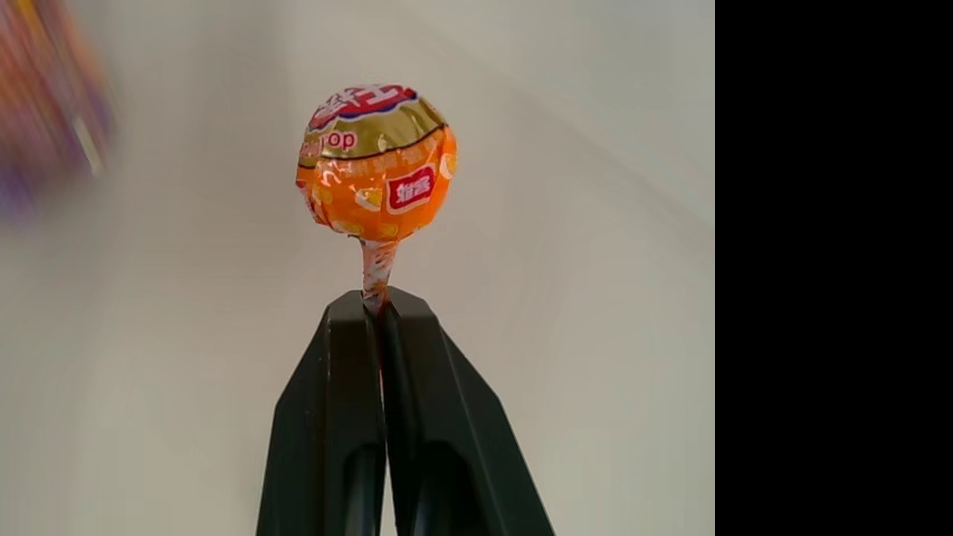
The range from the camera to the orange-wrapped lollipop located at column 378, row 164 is 8 centimeters.
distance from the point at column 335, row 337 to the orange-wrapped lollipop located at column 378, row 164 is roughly 3 centimeters
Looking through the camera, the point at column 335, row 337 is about 7 centimeters away.
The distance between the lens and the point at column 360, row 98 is 8 centimeters.
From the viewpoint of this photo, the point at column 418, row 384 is 7 centimeters away.
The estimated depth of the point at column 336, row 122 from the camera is 8 centimeters.
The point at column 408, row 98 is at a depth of 8 centimeters.
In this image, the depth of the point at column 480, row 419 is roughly 6 centimeters.
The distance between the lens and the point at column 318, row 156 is 8 centimeters.
